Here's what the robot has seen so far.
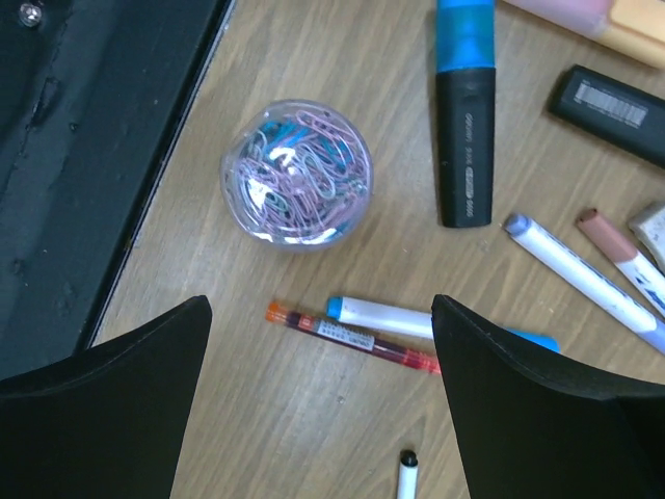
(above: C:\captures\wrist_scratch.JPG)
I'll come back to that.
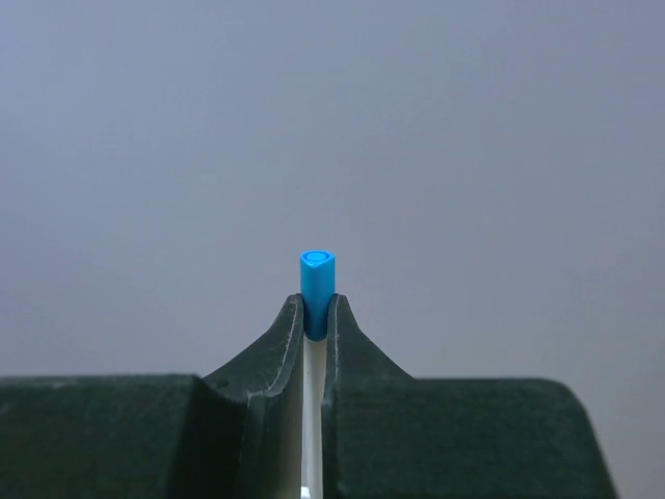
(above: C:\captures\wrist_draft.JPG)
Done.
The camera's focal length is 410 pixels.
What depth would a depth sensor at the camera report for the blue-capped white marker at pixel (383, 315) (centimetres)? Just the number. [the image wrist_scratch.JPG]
21.1
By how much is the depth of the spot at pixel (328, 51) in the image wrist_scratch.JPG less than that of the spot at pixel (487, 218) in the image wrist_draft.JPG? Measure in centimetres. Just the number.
18.2
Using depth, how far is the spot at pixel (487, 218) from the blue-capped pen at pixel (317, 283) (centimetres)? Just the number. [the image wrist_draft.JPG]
28.9
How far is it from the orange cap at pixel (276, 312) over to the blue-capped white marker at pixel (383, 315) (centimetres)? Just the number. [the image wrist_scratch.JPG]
5.6
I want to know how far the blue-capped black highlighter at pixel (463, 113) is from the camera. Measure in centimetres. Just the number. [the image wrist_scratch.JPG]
18.7
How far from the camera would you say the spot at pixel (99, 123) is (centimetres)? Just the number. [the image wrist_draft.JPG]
44.5
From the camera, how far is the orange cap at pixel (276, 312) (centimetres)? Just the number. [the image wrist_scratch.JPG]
21.4
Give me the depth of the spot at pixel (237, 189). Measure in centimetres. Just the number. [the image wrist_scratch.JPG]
16.1
